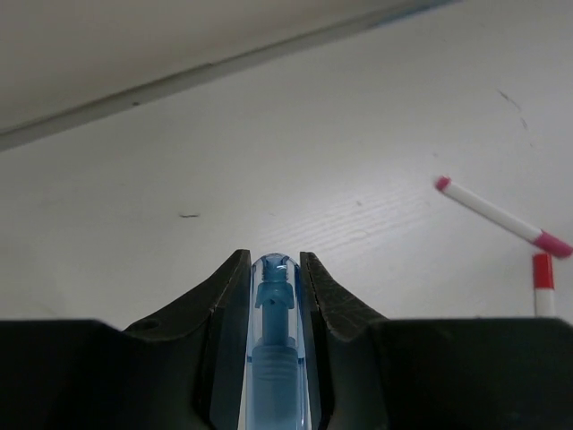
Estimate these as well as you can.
measured depth of the spot at pixel (45, 272) = 28.6 centimeters.
measured depth of the spot at pixel (154, 175) = 31.0 centimeters.
measured depth of the spot at pixel (530, 305) = 28.7 centimeters.
measured depth of the spot at pixel (366, 152) = 31.9 centimeters.
measured depth of the spot at pixel (0, 269) = 28.6 centimeters.
measured depth of the spot at pixel (116, 333) = 4.0 centimeters.
the spot at pixel (202, 376) distance from viewpoint = 6.7 centimeters.
the spot at pixel (366, 152) / the spot at pixel (154, 175) distance = 19.1 centimeters.
